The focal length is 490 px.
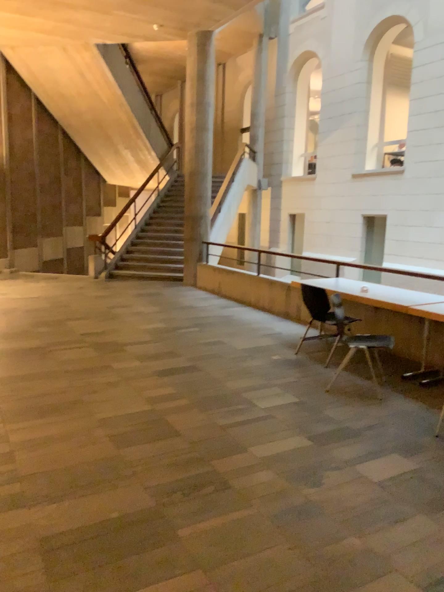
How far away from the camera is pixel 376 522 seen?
8.11ft

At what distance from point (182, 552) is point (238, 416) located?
5.06ft

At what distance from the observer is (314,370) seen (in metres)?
4.82

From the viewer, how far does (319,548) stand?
228cm

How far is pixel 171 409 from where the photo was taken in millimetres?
3793

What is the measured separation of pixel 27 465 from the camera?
2916mm

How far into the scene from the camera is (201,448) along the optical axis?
126 inches

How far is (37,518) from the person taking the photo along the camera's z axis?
95.7 inches

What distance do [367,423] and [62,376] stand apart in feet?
8.70

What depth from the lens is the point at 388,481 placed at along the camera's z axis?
2854 mm

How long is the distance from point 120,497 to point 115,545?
1.28 ft

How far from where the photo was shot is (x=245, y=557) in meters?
2.20

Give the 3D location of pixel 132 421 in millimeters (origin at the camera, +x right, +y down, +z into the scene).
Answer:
(-669, 930, 3564)

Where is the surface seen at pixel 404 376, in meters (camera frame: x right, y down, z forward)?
(1.75, 0.79, 4.66)

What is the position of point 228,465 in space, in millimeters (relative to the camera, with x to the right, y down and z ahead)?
(37, 1052, 2994)

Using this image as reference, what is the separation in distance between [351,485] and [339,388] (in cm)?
158
